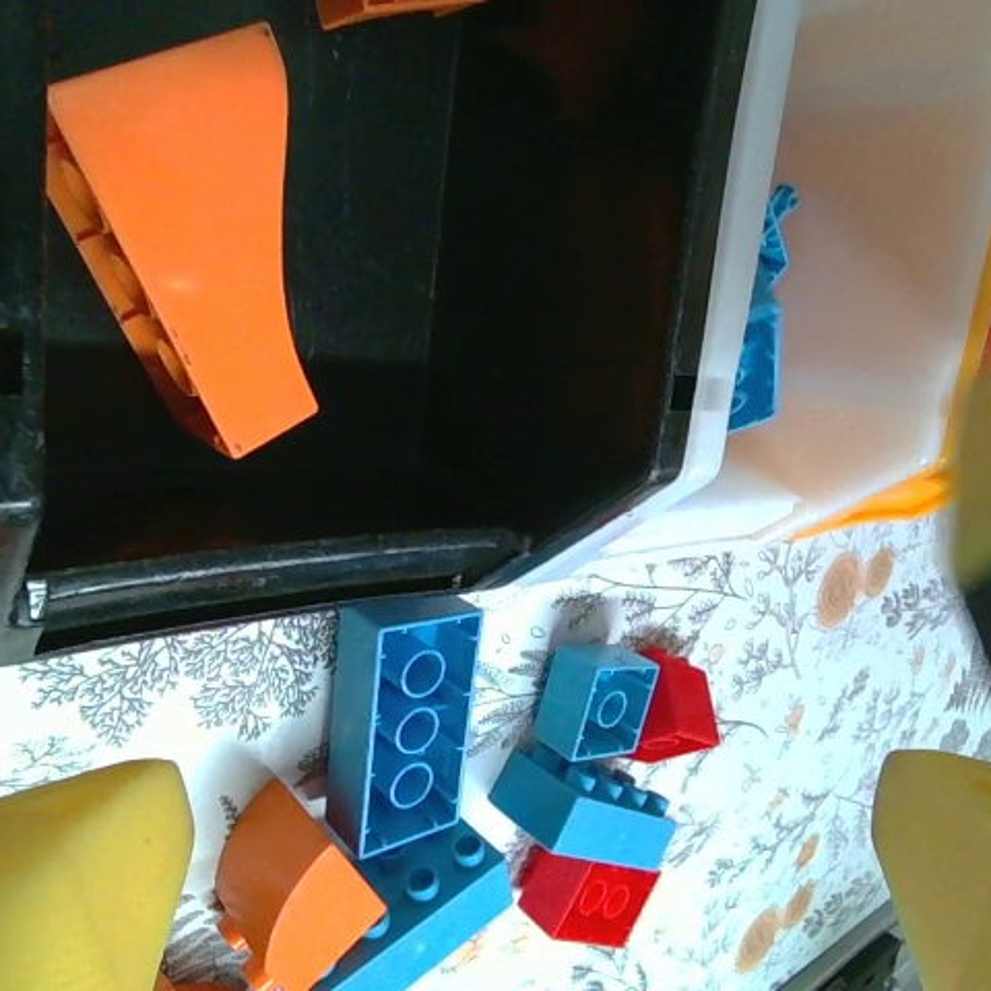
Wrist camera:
Starting at the long blue brick at (403,723) in the picture, which horizontal direction leads away from the red brick at (587,899), left or right?
left
Imagine showing someone this image flipped left-to-right; which object would they see farther right, the long blue brick at (403,723) or the red brick at (587,899)?
the long blue brick
